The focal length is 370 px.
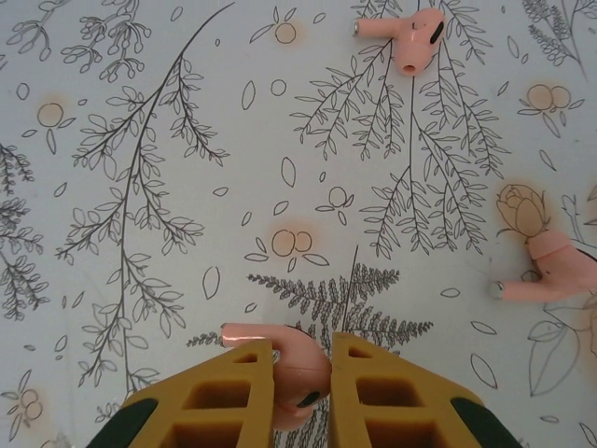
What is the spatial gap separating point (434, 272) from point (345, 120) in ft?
0.200

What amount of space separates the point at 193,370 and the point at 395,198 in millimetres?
85

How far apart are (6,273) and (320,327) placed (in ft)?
0.340

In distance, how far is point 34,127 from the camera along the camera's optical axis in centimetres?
12.8

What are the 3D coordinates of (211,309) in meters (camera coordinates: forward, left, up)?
(0.119, 0.029, -0.028)

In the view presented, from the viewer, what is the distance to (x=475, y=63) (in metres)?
0.138

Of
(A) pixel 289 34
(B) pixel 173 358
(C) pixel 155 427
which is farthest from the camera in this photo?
(A) pixel 289 34

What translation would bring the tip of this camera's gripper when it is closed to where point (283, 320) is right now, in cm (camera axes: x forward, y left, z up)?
(2.5, 0.6, 0.3)

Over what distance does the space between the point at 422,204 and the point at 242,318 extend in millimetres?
72

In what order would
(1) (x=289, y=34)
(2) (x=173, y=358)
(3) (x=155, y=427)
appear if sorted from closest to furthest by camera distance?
(3) (x=155, y=427), (2) (x=173, y=358), (1) (x=289, y=34)

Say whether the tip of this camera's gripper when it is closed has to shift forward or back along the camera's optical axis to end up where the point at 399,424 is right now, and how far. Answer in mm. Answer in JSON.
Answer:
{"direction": "back", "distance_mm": 35}

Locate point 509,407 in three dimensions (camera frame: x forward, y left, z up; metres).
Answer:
(0.116, -0.067, -0.059)

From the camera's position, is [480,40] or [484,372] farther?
[480,40]

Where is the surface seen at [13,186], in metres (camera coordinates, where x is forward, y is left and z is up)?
(0.124, 0.097, 0.013)

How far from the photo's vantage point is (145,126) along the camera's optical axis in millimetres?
129

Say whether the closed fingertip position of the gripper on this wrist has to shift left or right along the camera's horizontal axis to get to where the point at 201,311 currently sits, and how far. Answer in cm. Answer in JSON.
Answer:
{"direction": "left", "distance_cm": 3.2}

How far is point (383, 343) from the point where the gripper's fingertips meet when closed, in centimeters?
3.7

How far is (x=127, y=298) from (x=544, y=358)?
13.7cm

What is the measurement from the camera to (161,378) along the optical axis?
0.376 ft

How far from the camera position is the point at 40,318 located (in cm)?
11.6

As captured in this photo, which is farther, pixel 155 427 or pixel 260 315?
pixel 260 315

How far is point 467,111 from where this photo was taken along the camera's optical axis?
13.4cm

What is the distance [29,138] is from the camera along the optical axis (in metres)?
0.127

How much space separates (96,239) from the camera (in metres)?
0.122

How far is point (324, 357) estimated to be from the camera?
3.45 inches

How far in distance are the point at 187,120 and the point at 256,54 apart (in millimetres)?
36
